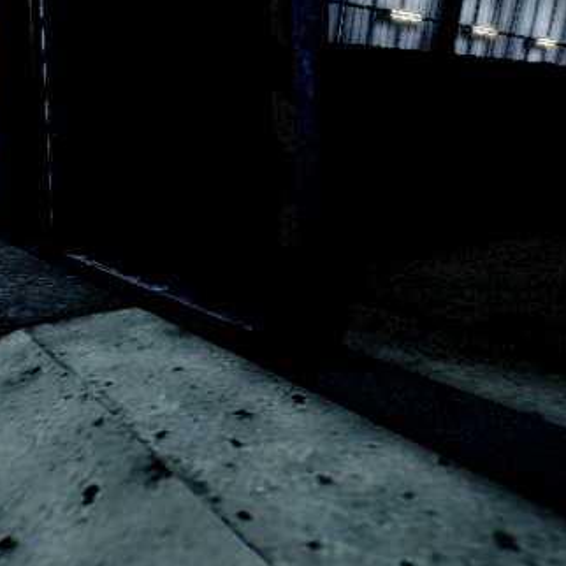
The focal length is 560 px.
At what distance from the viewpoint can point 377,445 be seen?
241 cm

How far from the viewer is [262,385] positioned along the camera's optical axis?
299 centimetres

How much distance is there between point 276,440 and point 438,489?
661mm

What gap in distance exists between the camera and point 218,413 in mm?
2693

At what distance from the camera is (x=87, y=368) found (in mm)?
3254

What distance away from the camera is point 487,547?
1837 millimetres

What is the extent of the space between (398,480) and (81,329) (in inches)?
101

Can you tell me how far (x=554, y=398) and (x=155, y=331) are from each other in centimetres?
240

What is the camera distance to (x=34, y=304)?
4611mm

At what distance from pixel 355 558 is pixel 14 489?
1419mm

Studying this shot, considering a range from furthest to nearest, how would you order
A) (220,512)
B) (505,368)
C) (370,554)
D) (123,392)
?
1. (505,368)
2. (123,392)
3. (220,512)
4. (370,554)

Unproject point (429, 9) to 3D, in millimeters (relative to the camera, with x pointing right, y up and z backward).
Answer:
(5442, 10148, -19585)

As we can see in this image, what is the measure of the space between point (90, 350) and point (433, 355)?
2.05 meters

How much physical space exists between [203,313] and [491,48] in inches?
912

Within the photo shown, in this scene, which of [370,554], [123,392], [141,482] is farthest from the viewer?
[123,392]

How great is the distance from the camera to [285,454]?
235cm

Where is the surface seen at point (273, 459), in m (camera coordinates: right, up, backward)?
(-0.04, -0.65, -2.31)

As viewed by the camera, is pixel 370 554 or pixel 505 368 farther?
pixel 505 368

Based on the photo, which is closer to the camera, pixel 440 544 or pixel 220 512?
pixel 440 544

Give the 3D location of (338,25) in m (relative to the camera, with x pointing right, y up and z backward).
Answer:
(1.84, 8.53, -17.47)

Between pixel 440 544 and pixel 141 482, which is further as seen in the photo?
pixel 141 482

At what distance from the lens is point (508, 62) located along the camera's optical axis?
1446cm

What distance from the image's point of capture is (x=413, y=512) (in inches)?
78.7
